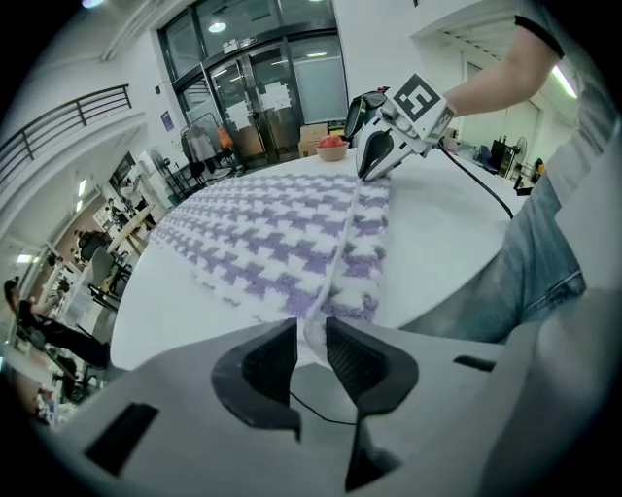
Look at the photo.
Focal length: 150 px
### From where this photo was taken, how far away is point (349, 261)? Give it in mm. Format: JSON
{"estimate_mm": 155}

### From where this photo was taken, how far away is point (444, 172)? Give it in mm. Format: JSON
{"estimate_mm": 330}

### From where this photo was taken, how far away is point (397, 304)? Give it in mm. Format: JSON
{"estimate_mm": 137}

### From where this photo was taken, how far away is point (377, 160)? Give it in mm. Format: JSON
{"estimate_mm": 234}

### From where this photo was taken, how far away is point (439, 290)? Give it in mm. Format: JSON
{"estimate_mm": 135}

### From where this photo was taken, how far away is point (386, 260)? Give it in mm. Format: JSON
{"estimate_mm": 173}

